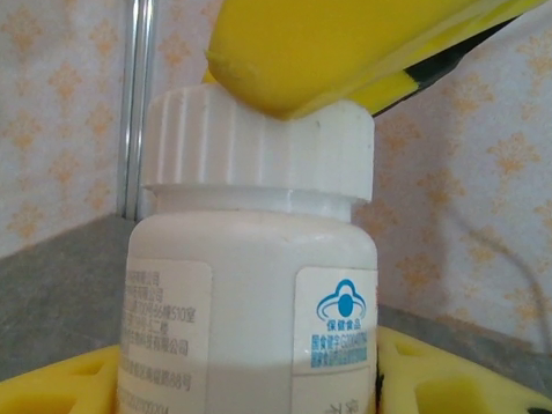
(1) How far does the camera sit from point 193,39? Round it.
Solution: 0.68 m.
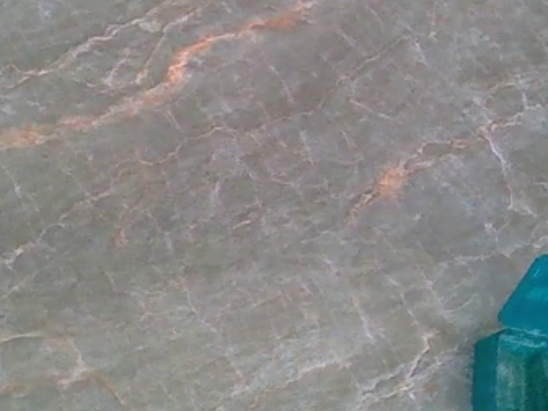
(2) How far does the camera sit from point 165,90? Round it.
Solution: 0.30 m.
